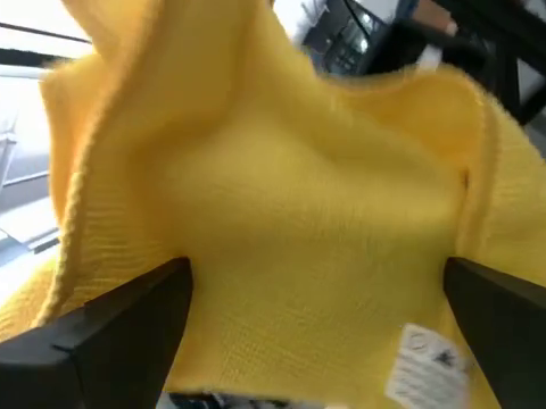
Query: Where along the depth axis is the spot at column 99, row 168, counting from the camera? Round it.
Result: approximately 0.09 meters
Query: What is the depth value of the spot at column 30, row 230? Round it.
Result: approximately 3.25 meters
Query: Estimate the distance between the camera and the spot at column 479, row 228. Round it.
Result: approximately 0.10 meters
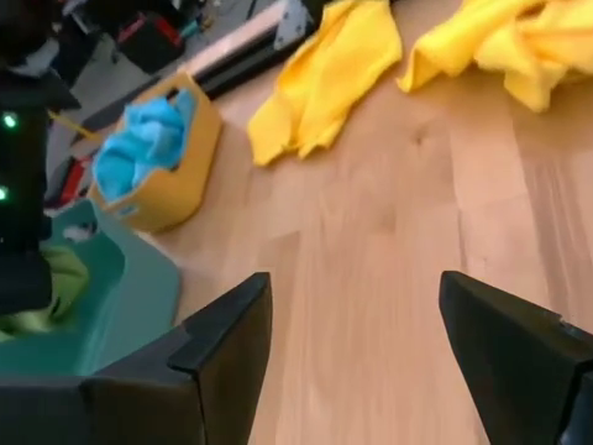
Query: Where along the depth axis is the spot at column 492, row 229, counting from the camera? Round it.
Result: approximately 0.26 meters
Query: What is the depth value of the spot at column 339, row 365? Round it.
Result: approximately 0.28 meters
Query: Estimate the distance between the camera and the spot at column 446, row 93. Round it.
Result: approximately 0.34 meters
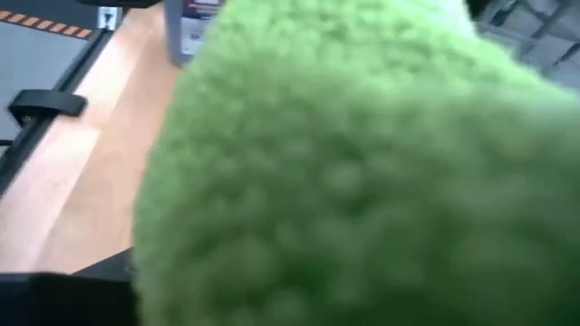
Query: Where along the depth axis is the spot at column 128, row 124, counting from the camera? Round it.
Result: approximately 0.30 meters
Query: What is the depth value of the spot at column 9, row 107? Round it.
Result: approximately 0.28 meters
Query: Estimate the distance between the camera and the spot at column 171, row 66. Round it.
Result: approximately 0.38 meters
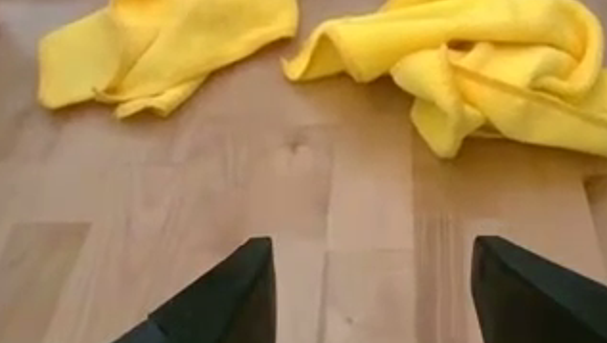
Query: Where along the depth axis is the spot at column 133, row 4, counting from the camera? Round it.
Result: approximately 0.47 meters
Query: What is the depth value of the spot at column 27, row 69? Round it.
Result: approximately 0.48 meters
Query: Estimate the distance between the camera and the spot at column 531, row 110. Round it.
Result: approximately 0.33 meters
